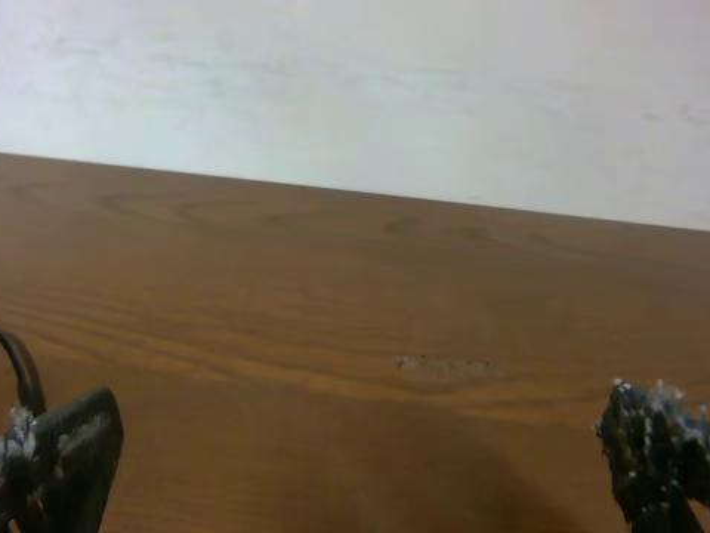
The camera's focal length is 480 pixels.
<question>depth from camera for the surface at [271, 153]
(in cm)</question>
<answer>59.5 centimetres</answer>
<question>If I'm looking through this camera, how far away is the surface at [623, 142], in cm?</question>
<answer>54.8 centimetres</answer>
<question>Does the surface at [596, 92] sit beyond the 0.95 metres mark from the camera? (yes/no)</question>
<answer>no</answer>
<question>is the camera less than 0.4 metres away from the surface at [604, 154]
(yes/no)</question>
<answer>no</answer>
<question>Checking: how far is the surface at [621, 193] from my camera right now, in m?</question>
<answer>0.578 metres</answer>
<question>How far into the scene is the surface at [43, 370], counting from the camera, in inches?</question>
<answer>12.9 inches</answer>
